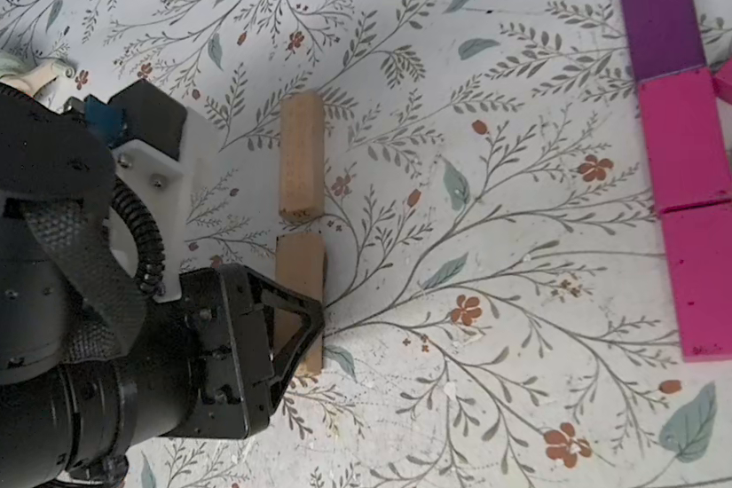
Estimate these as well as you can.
From the image, estimate how long the stamped block at pixel (680,106) really is. Use m. Digits only.
=> 0.06
How far is the stamped block at pixel (680,106) from where the picture was taken? Use m. Digits only.
=> 0.27
